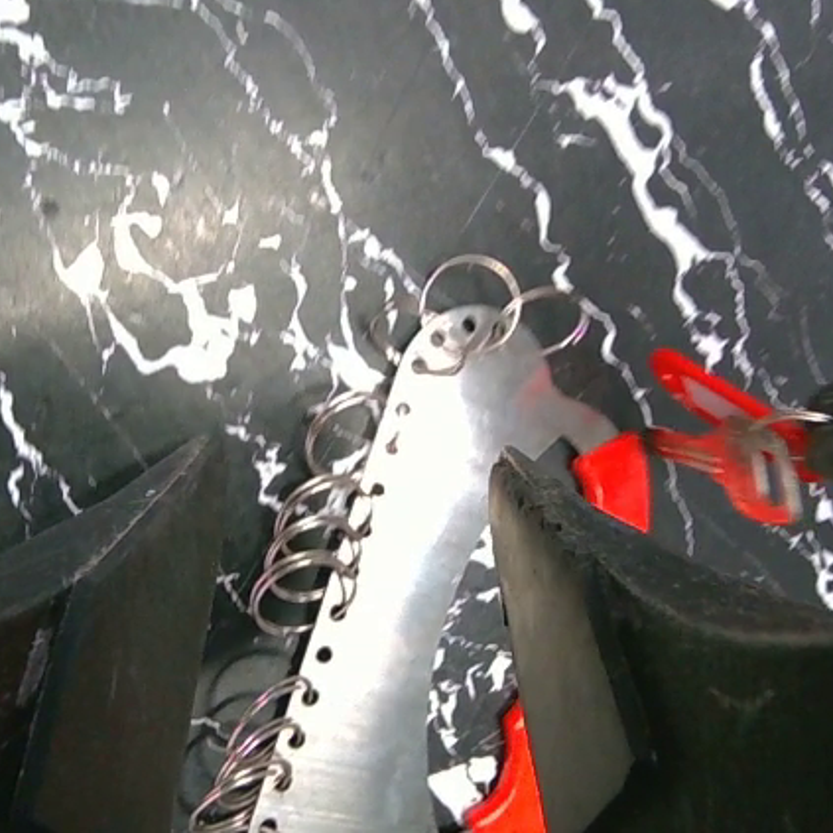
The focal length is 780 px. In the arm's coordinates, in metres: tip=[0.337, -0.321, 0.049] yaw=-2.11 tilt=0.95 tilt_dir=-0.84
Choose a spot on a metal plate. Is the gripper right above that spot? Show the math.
Metal plate: pixel (359, 765)
Going straight down, the gripper lands at: (304, 449)
Error right in the picture ≈ 0.014 m
Error up in the picture ≈ -0.076 m
Picture right, in the arm's axes = (cos(yaw), sin(yaw)) = (cos(-2.11), sin(-2.11)) = (-0.513, -0.858)
Picture up, in the arm's axes = (-sin(yaw), cos(yaw)) = (0.858, -0.513)
Move = error right × picture right + error up × picture up = 0.014 × (-0.513, -0.858) + (-0.076) × (0.858, -0.513) = (-0.072, 0.027) m
Target = tip + move = (0.337, -0.321) + (-0.072, 0.027) = (0.265, -0.294) m
Length of the move = √((-0.072)² + 0.027²) = 0.077 m
Lined up (within 0.02 m)? 0.077 ≥ 0.02, so no
